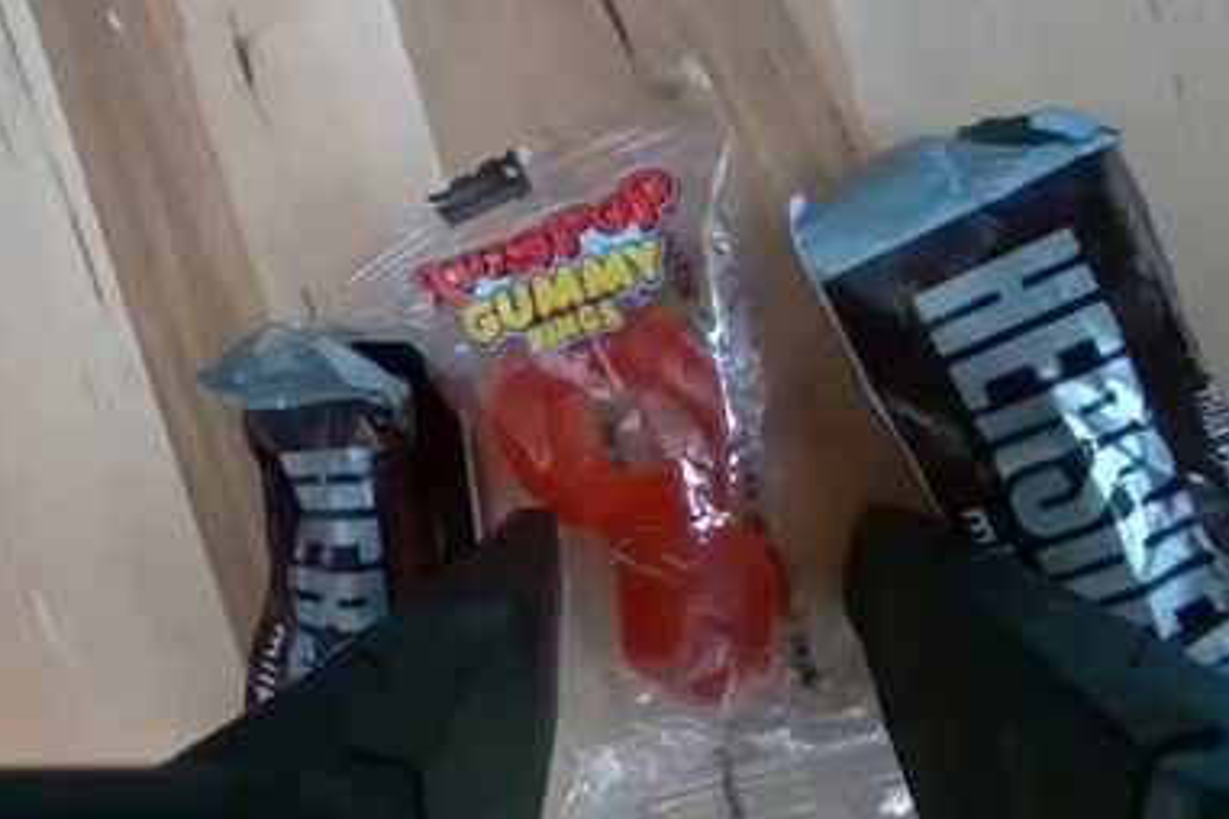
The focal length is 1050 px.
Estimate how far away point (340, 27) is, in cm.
10.4
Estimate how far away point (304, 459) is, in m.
0.10
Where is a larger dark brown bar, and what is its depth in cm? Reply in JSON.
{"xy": [1095, 404], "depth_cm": 8.2}
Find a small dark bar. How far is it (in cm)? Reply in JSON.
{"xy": [346, 517], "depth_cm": 9.9}
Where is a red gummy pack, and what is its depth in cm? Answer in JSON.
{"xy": [627, 488], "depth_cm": 9.8}
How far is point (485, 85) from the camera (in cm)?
10.2
